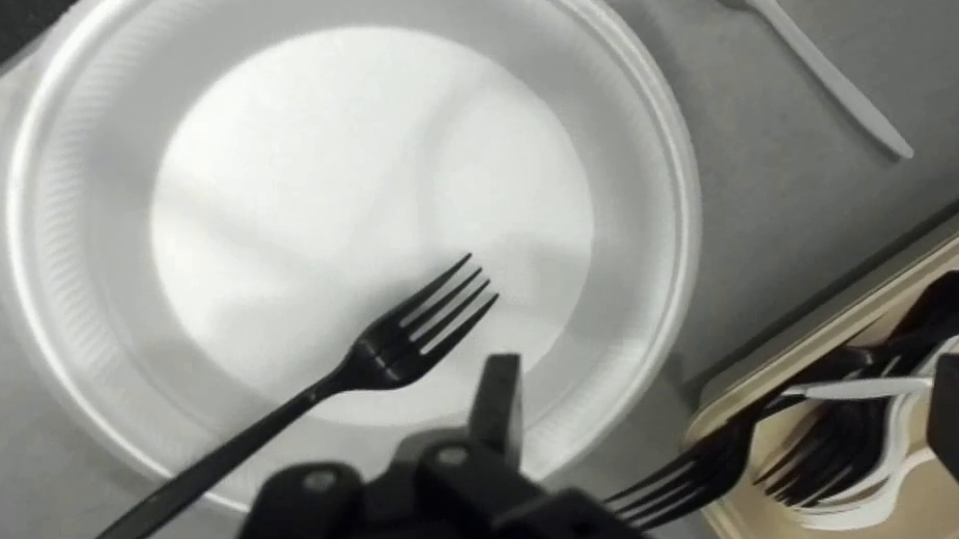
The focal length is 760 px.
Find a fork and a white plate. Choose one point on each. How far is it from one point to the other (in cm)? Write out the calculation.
Fork: pixel (400, 348), depth ≈ 27.8 cm
White plate: pixel (345, 102), depth ≈ 25.6 cm
Offset in the image plane ≈ 8.6 cm
Depth offset = 27.8 - 25.6 = 2.2 cm
Straight-line distance = √(offset in the image plane² + depth offset²) = √(8.6² + 2.2²) = 8.9 cm
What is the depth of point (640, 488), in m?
0.292
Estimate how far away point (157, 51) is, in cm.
22.1
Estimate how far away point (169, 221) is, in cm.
25.7
